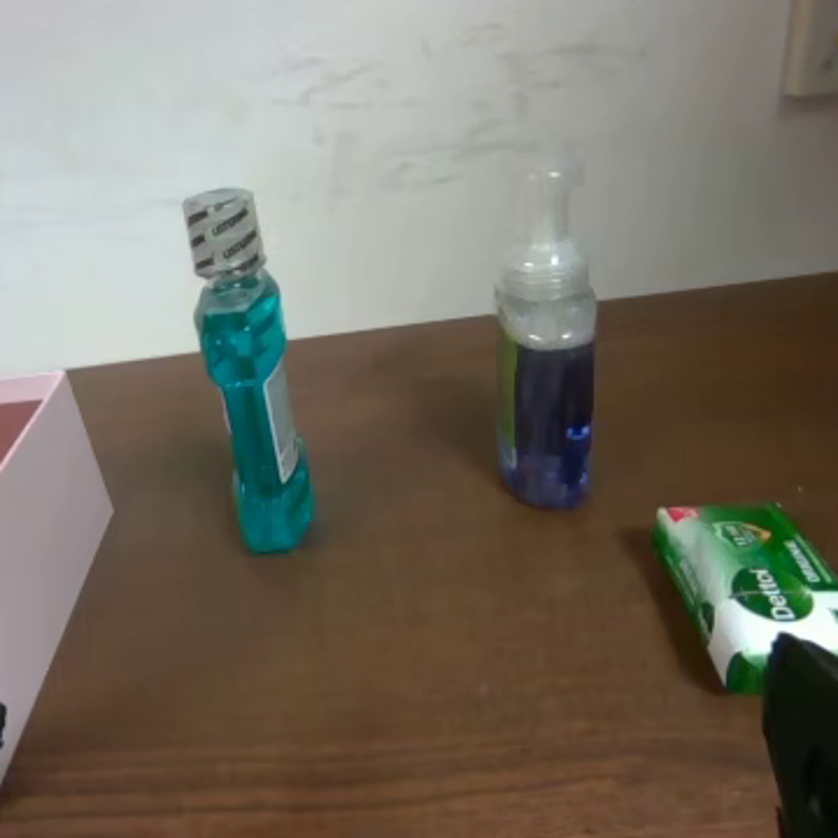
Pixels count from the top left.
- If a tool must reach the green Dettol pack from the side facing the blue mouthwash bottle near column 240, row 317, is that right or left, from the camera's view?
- left
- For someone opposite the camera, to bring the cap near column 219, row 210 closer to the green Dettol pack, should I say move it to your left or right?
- left
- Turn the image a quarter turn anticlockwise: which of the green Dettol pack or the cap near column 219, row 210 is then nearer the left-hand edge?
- the cap
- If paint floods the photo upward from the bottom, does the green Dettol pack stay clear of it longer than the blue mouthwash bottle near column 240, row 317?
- no
